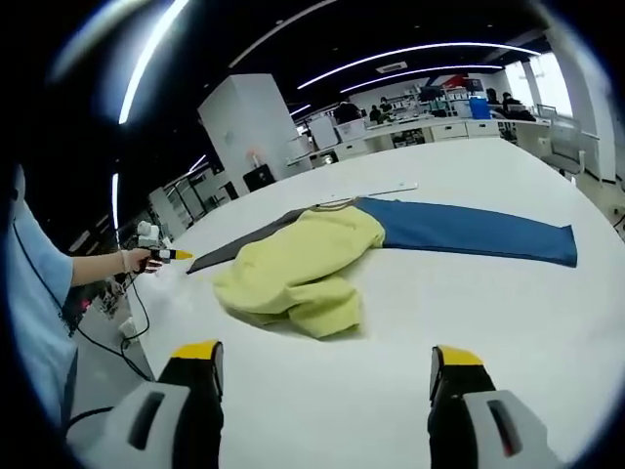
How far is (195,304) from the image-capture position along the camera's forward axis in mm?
370

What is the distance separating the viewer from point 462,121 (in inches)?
57.72

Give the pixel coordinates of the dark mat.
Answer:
(249, 239)

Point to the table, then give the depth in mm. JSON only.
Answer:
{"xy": [469, 313], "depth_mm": 153}

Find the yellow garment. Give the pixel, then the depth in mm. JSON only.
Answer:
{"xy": [298, 264], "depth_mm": 335}

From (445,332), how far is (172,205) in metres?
6.652

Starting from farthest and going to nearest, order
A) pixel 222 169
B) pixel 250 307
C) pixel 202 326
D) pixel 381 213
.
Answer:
pixel 222 169
pixel 381 213
pixel 202 326
pixel 250 307

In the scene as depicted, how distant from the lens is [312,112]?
5.120 m

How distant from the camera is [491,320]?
0.133m

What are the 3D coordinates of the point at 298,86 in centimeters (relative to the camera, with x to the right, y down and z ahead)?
(-61.4, -401.4, 385.8)

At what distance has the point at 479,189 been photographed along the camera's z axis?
31.7 cm

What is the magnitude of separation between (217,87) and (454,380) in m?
3.651

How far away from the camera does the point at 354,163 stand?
2.943 feet

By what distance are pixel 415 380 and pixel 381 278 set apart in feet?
0.442

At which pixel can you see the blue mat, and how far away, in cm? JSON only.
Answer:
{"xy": [469, 234], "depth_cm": 23.6}

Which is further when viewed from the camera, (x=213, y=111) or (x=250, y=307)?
(x=213, y=111)

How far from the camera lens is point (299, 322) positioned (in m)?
0.221

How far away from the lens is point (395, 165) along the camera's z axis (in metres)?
0.634

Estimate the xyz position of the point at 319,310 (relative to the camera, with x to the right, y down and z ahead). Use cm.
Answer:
(-0.4, 6.6, 21.8)

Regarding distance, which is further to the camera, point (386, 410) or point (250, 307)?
point (250, 307)

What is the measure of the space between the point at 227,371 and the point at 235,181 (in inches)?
130.07
